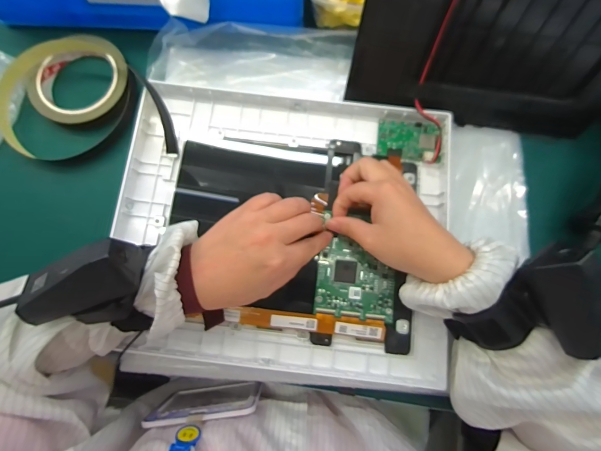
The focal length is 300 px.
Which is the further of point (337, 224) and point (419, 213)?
point (337, 224)

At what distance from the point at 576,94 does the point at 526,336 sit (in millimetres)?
225

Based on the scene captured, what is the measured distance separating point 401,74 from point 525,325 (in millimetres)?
225

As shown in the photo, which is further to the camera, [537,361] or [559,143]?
[559,143]

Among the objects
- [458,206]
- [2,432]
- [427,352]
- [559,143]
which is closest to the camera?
[2,432]

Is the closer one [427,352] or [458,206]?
[427,352]

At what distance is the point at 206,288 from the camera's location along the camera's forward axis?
0.726 feet

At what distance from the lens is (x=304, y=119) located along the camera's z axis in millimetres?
308

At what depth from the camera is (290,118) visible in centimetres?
30.8

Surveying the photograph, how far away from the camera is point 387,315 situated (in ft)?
0.88

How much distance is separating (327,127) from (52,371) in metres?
0.31

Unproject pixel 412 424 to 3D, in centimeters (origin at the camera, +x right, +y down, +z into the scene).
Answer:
(14.9, 26.4, 40.0)

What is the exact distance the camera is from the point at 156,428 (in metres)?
0.26

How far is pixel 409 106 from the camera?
0.979 feet

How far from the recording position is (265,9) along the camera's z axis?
31.0 centimetres

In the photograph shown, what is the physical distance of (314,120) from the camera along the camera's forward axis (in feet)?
1.01

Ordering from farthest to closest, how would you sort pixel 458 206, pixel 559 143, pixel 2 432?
pixel 559 143
pixel 458 206
pixel 2 432

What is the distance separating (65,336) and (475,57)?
15.32 inches

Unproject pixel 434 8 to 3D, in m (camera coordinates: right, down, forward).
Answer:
(0.102, -0.165, 0.230)

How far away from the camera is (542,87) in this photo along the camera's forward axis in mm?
275

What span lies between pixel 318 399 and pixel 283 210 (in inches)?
7.93

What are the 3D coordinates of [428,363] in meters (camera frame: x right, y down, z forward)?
(0.114, 0.123, 0.269)
